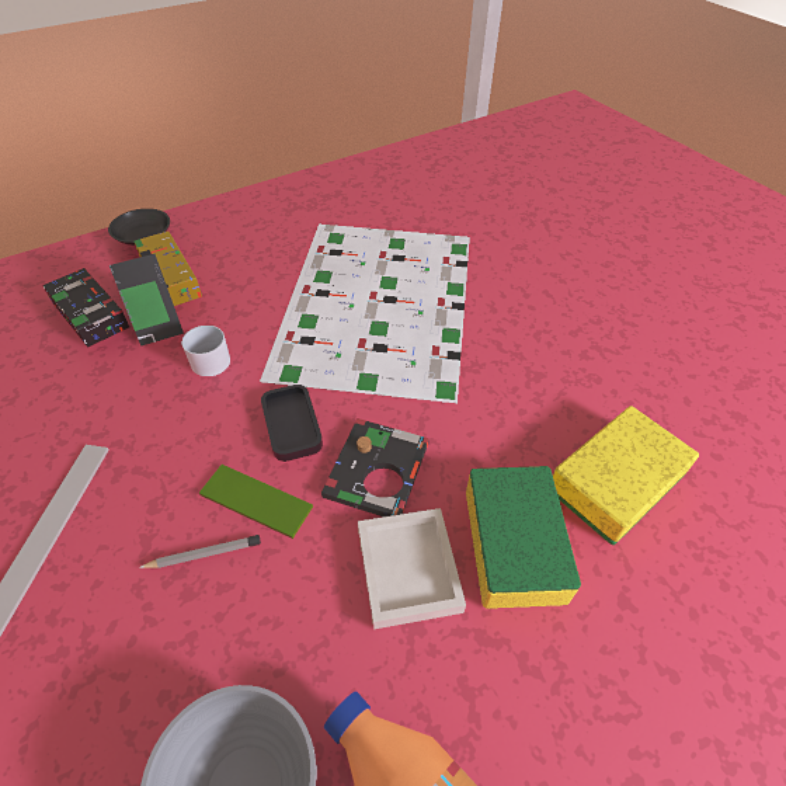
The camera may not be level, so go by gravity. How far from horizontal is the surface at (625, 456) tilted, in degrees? 0°.
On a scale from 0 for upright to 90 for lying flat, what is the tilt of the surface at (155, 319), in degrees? 30°.
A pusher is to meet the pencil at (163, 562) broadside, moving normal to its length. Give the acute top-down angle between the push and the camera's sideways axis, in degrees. 74°.
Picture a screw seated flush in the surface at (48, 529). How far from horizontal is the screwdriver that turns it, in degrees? 89°.
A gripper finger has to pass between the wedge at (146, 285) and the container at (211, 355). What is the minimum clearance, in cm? 3.9 centimetres.
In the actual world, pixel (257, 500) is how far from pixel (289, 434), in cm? 7.6 centimetres.
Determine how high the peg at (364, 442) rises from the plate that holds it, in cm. 0.8 centimetres.
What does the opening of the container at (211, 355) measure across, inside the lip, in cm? 4.1 centimetres.
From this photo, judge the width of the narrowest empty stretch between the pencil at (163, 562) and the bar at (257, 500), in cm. 1.1 centimetres.
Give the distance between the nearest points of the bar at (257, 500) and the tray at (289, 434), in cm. 2.9 centimetres.
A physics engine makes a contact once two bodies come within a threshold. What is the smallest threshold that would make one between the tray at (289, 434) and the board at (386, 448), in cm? 2.2 centimetres.
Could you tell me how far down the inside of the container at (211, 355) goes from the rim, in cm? 3.2 centimetres.
